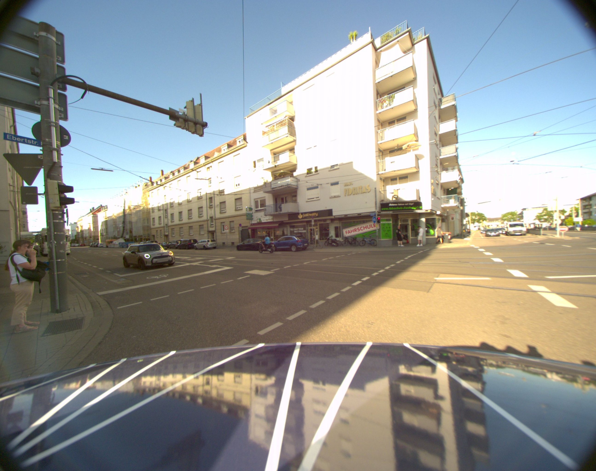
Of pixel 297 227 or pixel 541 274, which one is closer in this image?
pixel 541 274

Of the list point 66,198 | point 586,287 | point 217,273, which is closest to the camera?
point 66,198

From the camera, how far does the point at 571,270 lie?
663 centimetres

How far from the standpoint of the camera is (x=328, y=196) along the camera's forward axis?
21.5 meters

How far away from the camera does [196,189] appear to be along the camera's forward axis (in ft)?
126

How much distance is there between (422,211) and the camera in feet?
61.1

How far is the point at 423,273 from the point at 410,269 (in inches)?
28.1

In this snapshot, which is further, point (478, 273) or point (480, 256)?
point (480, 256)

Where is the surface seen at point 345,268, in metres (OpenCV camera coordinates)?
(1.97, 1.32, 8.93)

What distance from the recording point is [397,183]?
791 inches

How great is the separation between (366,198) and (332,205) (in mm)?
3472

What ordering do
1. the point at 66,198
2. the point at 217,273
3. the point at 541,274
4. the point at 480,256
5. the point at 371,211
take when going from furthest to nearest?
the point at 371,211 > the point at 480,256 > the point at 217,273 > the point at 541,274 > the point at 66,198

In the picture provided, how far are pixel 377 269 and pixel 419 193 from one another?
46.4 ft

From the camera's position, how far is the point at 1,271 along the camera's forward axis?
11.9 feet

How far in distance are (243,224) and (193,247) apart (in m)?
9.80

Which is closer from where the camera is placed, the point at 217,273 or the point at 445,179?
the point at 217,273

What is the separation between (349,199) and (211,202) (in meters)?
25.9

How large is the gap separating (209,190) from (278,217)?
17.0 meters

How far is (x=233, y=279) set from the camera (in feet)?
27.1

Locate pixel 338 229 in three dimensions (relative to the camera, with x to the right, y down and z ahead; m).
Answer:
(4.28, -0.92, 23.00)

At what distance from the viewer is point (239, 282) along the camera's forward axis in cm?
766

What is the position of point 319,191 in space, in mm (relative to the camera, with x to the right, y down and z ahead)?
(2180, -4908, 22088)

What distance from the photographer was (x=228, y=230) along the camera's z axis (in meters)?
30.2
